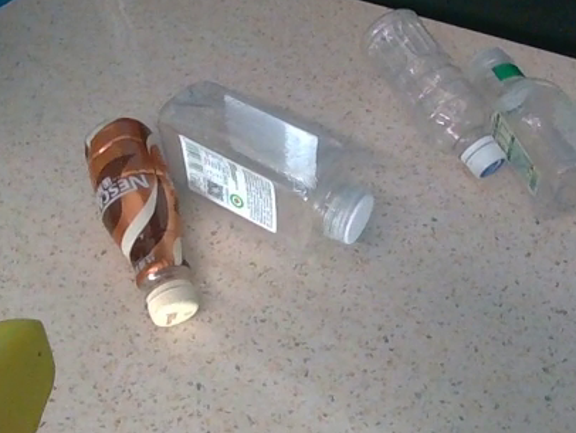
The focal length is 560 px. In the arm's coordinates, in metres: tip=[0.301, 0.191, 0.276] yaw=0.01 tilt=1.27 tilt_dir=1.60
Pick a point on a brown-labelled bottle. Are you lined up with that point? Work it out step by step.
Brown-labelled bottle: at (134, 206)
Going straight down, the gripper lands: below the image
Error right in the image ≈ -0.141 m
Error up in the image ≈ 0.206 m
Image right, in the arm's axes = (cos(yaw), sin(yaw)) = (cos(0.01), sin(0.01)) = (1.000, 0.010)
Image up, in the arm's axes = (-sin(yaw), cos(yaw)) = (-0.010, 1.000)
Move = error right × image right + error up × image up = -0.141 × (1.000, 0.010) + 0.206 × (-0.010, 1.000) = (-0.143, 0.205) m
New position = tip + move = (0.301, 0.191) + (-0.143, 0.205) = (0.158, 0.396) m
Distance to move = √((-0.143)² + 0.205²) = 0.250 m
Lined up (within 0.02 m)? 0.250 ≥ 0.02, so no
